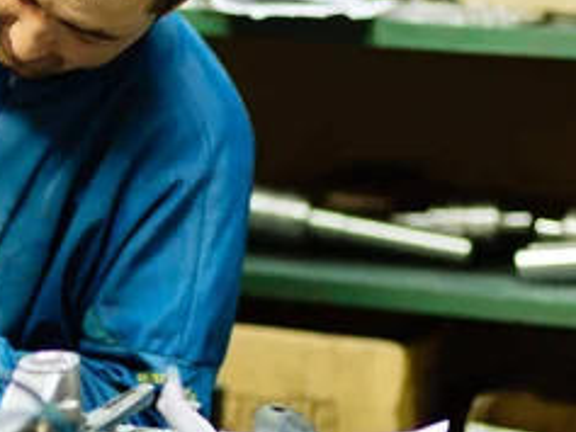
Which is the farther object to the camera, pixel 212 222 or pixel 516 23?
pixel 516 23

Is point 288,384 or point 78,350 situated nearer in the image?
point 78,350

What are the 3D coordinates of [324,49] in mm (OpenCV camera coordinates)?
(62, -284, 3271)

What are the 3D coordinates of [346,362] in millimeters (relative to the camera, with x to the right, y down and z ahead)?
(82, 209, 2727)

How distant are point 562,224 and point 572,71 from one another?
432 millimetres

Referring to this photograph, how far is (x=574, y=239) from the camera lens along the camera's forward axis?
2.80 metres

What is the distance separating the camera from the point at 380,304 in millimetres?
2666

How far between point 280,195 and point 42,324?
2.84 feet

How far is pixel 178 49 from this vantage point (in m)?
2.09

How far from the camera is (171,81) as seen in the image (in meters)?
2.06

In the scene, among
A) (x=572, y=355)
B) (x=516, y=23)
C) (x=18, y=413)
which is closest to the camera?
(x=18, y=413)

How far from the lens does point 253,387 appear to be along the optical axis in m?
2.76

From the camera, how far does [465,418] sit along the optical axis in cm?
312

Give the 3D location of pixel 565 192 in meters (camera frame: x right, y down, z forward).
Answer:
(0.46, -0.04, 3.20)

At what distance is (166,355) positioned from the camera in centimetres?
198

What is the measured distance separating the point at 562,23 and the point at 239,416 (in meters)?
0.72

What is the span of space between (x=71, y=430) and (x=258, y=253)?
1.48m

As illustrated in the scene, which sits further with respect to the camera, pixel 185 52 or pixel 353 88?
pixel 353 88

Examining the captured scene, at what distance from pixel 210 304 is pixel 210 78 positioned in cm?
26

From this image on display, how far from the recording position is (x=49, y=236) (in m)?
2.02

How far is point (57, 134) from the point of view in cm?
201

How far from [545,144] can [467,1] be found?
541 mm

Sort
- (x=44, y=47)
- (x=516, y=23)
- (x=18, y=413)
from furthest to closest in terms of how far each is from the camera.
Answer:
(x=516, y=23) → (x=44, y=47) → (x=18, y=413)
